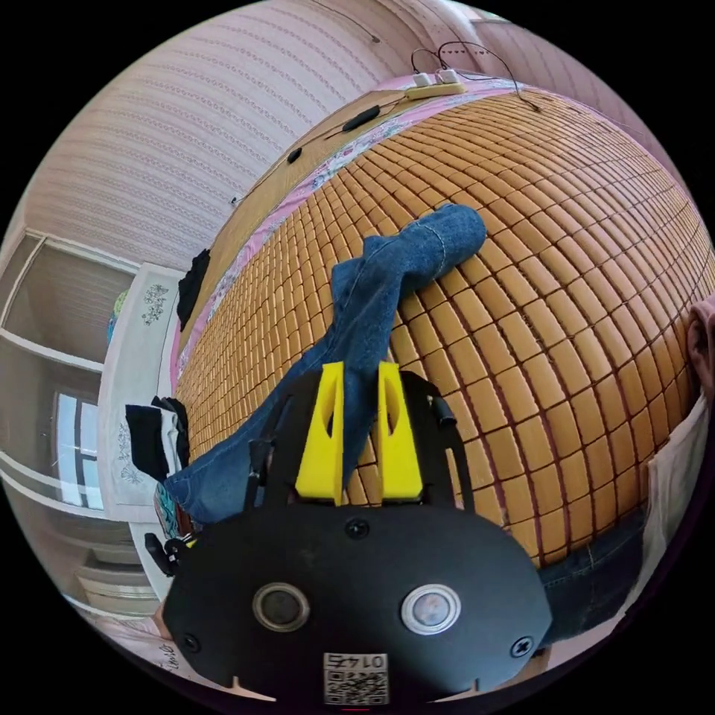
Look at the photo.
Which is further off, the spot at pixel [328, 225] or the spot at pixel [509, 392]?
the spot at pixel [328, 225]

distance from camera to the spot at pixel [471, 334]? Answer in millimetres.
approximately 139 millimeters

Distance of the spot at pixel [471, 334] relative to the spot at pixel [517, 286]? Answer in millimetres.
approximately 53 millimeters

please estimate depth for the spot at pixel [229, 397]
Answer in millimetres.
approximately 369 millimeters

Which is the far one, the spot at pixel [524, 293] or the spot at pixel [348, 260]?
the spot at pixel [348, 260]

